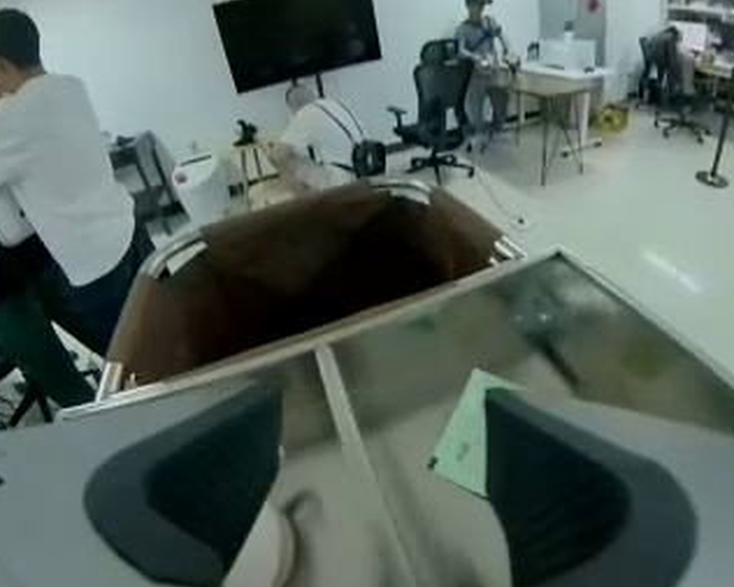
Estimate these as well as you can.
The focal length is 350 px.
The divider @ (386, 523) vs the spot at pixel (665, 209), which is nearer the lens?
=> The divider @ (386, 523).
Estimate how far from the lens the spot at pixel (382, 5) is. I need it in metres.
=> Approximately 2.327 m.
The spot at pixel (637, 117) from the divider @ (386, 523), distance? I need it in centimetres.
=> Approximately 480.6 cm.
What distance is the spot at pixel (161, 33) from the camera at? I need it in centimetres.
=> Approximately 208.8 cm.
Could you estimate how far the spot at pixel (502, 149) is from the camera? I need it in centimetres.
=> Approximately 307.9 cm.
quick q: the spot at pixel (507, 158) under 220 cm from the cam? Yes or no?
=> No.
